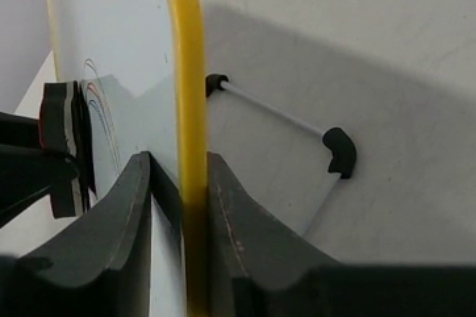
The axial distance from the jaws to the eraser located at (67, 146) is 6.7cm.
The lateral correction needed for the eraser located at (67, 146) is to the left.
